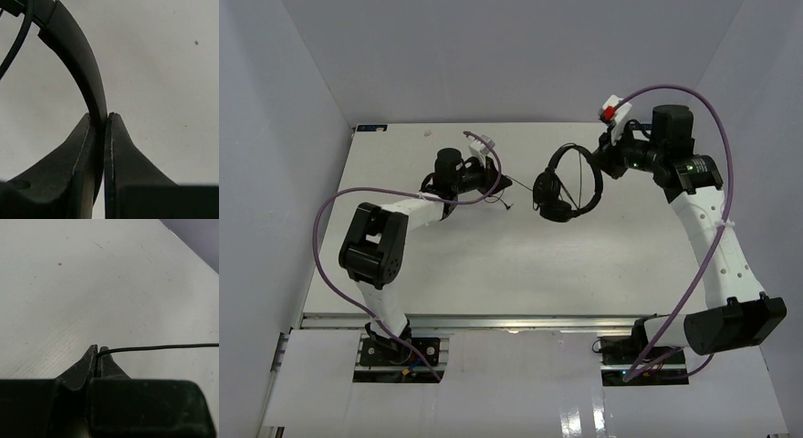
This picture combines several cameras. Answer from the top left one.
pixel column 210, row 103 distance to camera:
485 millimetres
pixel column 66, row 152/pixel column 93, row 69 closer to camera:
Pixel column 66, row 152
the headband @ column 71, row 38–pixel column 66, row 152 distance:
40 millimetres
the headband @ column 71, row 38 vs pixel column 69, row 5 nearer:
The headband @ column 71, row 38
